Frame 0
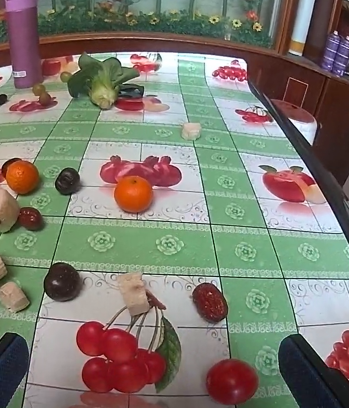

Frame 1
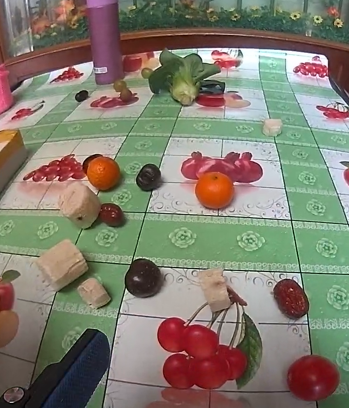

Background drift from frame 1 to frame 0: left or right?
left
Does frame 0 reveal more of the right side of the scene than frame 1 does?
yes
